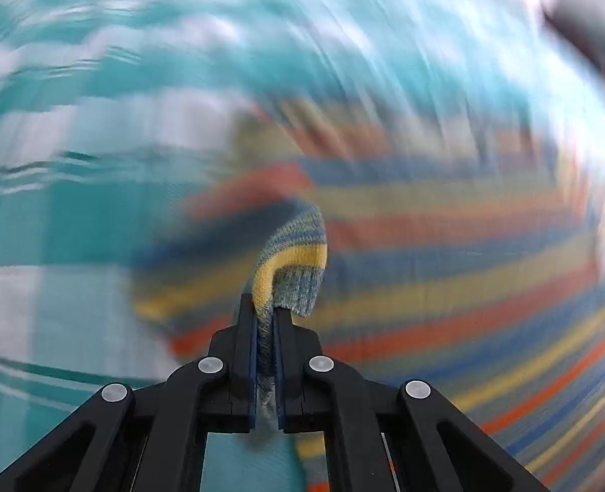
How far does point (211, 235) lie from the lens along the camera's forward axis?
0.190 meters

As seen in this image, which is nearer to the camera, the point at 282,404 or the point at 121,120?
the point at 282,404

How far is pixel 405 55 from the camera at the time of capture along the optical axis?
0.318 meters

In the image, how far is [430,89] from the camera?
293 millimetres

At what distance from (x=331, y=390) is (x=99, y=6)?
581 mm

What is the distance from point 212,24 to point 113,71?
145 mm

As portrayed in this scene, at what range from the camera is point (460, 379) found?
0.168 metres

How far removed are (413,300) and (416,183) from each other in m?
0.095

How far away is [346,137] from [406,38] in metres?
0.245

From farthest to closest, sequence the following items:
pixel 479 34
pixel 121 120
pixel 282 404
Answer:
1. pixel 479 34
2. pixel 121 120
3. pixel 282 404

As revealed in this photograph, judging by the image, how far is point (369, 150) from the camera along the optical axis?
0.238 m

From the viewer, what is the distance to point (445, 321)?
184mm

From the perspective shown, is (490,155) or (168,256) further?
(490,155)

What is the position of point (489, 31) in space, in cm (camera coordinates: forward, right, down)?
(43.1, 40.1, -41.4)

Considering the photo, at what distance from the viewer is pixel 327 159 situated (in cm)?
22.7

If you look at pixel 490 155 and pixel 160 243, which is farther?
pixel 490 155

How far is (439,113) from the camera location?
0.911ft

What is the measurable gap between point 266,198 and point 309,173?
3.7cm

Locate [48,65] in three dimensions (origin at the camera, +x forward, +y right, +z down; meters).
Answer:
(0.230, -0.296, -0.215)

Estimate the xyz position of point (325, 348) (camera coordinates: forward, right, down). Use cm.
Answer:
(17.1, 1.4, 5.8)

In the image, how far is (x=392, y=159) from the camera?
0.779 feet

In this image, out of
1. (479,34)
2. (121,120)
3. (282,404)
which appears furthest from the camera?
(479,34)

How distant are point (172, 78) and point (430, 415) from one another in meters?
0.308
